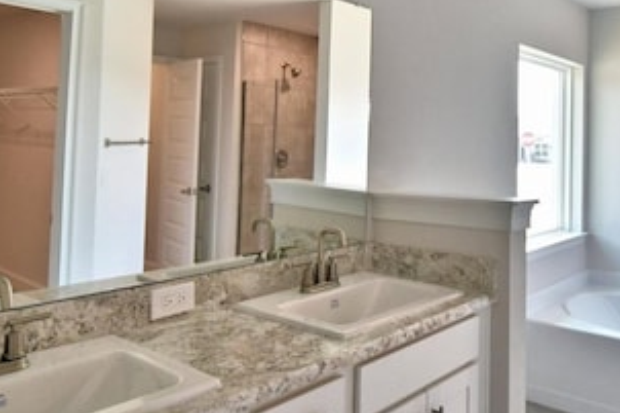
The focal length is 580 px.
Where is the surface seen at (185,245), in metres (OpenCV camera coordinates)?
(-0.34, 0.10, 1.87)

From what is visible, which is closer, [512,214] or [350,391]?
[350,391]

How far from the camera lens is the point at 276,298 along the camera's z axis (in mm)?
1946

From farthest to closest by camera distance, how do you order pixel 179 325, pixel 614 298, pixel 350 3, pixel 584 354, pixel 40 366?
1. pixel 614 298
2. pixel 584 354
3. pixel 350 3
4. pixel 179 325
5. pixel 40 366

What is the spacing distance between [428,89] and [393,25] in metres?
0.36

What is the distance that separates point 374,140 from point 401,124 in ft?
0.61

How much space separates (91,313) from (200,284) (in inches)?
12.3

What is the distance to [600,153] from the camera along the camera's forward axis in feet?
12.6

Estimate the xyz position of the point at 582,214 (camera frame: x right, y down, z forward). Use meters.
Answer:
(1.96, 0.07, 3.89)

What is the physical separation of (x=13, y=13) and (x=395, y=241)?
4.53ft

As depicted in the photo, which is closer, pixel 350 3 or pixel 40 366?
pixel 40 366

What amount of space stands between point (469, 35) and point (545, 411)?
201 centimetres

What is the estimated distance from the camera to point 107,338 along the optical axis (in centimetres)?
162

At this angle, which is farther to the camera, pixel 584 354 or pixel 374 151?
pixel 584 354

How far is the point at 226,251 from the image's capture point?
1.97 meters

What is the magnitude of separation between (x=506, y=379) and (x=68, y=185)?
1.44 metres

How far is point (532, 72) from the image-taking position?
372 cm

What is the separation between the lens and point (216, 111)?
1.92 m

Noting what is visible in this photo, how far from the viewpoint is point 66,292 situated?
162 cm

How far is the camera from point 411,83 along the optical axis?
2.45 meters

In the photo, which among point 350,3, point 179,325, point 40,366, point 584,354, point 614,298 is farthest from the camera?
point 614,298

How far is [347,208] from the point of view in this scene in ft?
7.43

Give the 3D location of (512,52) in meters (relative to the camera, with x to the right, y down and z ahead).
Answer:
(1.14, -0.87, 3.05)
